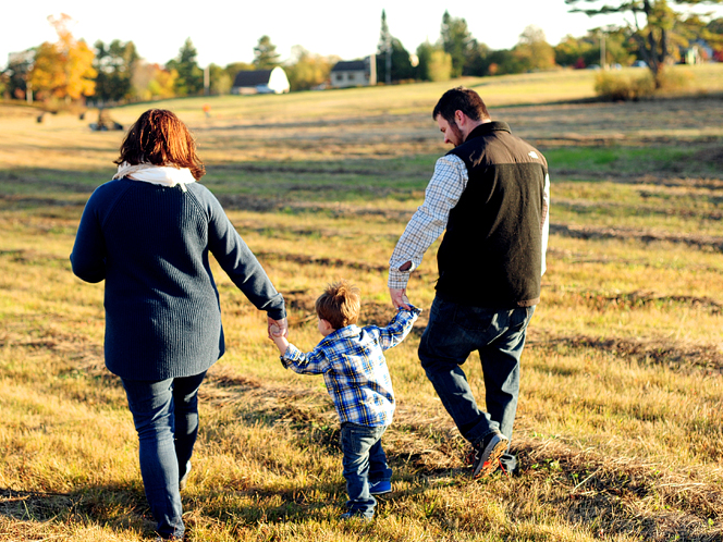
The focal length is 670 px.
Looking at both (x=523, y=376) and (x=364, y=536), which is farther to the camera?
(x=523, y=376)

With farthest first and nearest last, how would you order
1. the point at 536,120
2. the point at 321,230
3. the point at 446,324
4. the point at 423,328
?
1. the point at 536,120
2. the point at 321,230
3. the point at 423,328
4. the point at 446,324

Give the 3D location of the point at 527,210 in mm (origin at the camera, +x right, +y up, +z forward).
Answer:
(912, 334, 3759)

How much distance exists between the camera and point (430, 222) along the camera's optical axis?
3.66m

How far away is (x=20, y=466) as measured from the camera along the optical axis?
13.6 feet

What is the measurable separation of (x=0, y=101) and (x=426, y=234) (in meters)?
80.3

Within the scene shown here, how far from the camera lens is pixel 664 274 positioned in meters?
9.05

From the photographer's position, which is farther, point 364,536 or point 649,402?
point 649,402

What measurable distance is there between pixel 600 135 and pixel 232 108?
37615 mm

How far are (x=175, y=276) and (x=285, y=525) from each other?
57.8 inches

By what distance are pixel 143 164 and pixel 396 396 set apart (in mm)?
2925

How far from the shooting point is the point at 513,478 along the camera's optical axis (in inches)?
160

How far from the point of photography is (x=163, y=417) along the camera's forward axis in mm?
3298

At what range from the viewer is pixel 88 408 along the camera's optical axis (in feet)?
17.1

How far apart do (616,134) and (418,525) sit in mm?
23210

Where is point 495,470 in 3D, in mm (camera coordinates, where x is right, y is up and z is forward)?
(803, -1199, 4090)

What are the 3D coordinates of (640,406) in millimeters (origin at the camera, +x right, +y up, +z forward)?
(2046, -996, 5070)

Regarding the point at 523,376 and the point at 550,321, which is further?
the point at 550,321

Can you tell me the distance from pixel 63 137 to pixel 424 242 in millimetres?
36075

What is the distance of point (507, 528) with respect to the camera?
11.7 feet

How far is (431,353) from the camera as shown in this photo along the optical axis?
390 centimetres

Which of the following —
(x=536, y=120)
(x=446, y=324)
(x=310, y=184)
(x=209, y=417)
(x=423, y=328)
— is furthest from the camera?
(x=536, y=120)

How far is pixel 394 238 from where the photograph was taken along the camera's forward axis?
38.6ft
